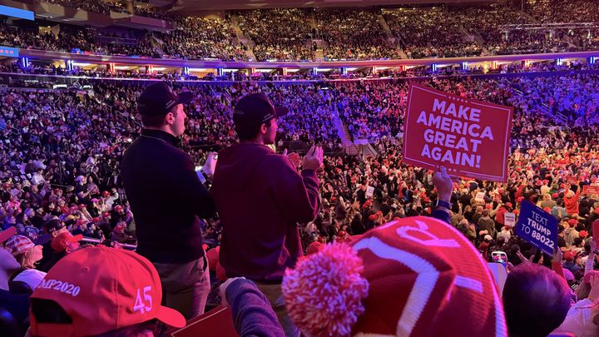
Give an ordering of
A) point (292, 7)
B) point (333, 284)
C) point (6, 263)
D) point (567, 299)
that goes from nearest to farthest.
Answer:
1. point (333, 284)
2. point (567, 299)
3. point (6, 263)
4. point (292, 7)

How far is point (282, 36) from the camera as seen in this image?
45.4 meters

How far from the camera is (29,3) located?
103ft

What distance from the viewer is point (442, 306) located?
886mm

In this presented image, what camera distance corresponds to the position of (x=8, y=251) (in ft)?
11.0

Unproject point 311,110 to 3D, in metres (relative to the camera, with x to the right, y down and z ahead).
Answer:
(0.78, -3.75, 32.47)

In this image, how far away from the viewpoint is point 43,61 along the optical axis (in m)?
29.7

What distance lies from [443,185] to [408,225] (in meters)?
1.27

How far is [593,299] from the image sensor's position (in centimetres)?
288

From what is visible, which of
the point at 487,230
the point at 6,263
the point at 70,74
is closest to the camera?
the point at 6,263

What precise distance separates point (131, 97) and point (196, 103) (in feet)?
11.8

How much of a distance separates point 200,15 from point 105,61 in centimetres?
1605

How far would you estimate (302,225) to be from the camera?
7.77m

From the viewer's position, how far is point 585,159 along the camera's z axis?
16.7 metres

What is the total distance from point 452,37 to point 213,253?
4559cm

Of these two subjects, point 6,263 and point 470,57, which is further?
point 470,57

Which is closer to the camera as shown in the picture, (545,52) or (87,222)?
(87,222)

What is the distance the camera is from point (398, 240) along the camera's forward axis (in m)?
0.98

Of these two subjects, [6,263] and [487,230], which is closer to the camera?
[6,263]

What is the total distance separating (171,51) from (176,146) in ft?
121

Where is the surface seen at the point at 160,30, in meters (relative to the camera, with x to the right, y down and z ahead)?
(-11.19, -11.09, 40.44)

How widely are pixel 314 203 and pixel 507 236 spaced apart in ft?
20.5

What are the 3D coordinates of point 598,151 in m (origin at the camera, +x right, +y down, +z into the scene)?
(11.21, -0.65, 18.88)
